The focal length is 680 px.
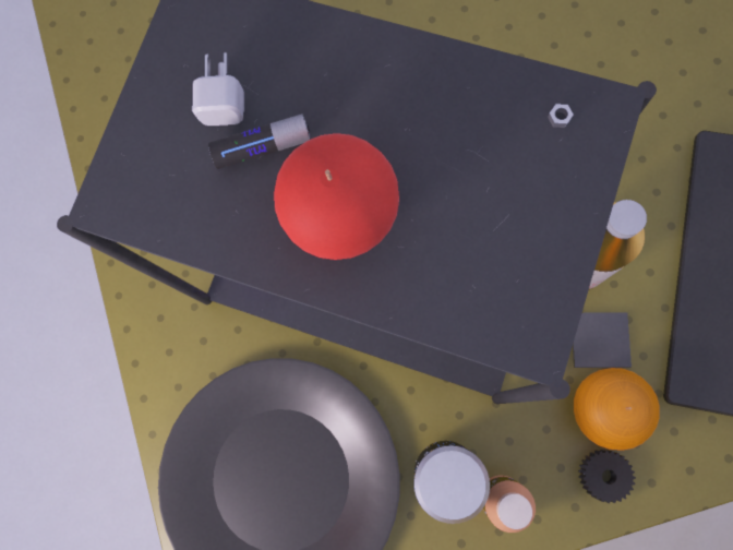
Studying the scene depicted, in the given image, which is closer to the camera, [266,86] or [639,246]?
[266,86]

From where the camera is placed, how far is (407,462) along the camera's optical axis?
72.6cm

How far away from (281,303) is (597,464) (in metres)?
0.369

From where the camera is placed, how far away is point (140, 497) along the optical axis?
1.345 meters

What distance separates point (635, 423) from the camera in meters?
0.649

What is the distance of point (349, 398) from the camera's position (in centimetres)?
72.5

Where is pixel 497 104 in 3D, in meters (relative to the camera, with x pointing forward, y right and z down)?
(0.454, 0.087, -0.113)

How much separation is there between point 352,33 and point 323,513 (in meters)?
0.486

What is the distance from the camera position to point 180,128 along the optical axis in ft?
1.531

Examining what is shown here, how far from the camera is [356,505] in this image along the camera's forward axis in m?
0.714

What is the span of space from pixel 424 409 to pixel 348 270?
0.339m

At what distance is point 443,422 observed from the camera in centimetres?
73.1

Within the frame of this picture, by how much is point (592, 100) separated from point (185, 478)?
0.549 m

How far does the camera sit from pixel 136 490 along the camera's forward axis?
1348mm

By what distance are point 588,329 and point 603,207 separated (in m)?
0.327

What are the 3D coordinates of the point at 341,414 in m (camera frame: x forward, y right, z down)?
(0.729, -0.026, 0.148)

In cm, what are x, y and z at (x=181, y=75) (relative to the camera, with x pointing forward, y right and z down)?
(47.4, -12.9, -13.9)

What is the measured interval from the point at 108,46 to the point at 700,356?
0.775 m

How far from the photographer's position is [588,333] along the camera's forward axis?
733mm
